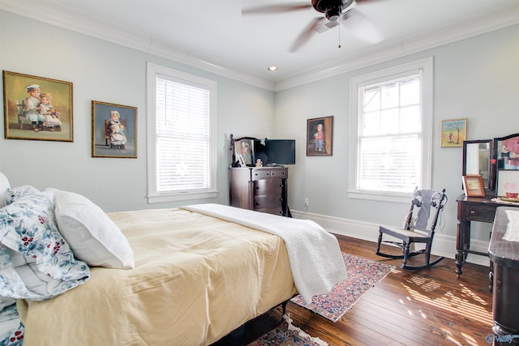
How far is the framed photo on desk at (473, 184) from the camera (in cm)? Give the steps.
Edge pixels: (463, 185), (483, 185)
Actual span ≈ 22.5 cm
Apparent span = 483 - 463 = 20 px
Focal length ≈ 250 px
Depth = focal length · actual span / apparent span = 250 · 22.5 / 20 = 281.2 cm
